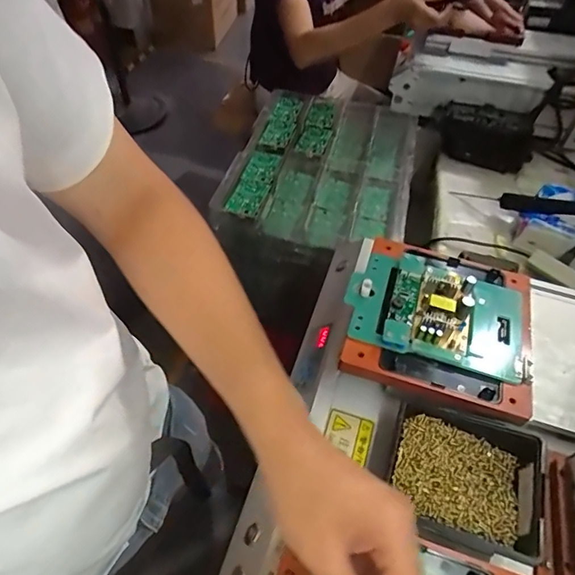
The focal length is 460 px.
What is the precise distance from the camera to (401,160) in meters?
1.018

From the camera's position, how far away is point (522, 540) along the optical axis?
397mm

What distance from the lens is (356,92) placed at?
1781mm

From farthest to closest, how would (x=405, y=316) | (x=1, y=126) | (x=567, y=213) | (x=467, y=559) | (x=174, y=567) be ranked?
1. (x=174, y=567)
2. (x=567, y=213)
3. (x=405, y=316)
4. (x=467, y=559)
5. (x=1, y=126)

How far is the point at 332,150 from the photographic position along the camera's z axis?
107.3 cm

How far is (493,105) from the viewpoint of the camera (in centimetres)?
107.3

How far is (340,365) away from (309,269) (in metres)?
0.412

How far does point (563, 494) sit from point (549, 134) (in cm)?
91.6

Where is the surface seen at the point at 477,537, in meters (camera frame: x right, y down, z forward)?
(0.167, 0.219, 0.400)

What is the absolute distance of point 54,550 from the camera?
31.4 centimetres

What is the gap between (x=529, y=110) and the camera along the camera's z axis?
1053 millimetres

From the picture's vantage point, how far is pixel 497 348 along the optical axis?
0.500 metres

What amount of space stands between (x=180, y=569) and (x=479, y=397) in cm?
106.6

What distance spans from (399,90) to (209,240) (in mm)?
962

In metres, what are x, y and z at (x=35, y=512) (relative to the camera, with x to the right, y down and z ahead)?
(-0.166, 0.148, 0.299)

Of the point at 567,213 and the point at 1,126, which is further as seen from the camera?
the point at 567,213

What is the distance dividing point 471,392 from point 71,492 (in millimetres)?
378

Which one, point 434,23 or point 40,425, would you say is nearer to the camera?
point 40,425

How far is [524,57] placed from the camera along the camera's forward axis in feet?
3.605

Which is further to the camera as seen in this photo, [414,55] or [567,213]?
[414,55]

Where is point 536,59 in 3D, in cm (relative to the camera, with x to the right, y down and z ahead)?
(59.6, -54.7, 109.1)

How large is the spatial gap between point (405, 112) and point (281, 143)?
382 millimetres

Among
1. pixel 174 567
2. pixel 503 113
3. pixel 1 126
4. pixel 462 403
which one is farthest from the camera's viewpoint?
pixel 174 567
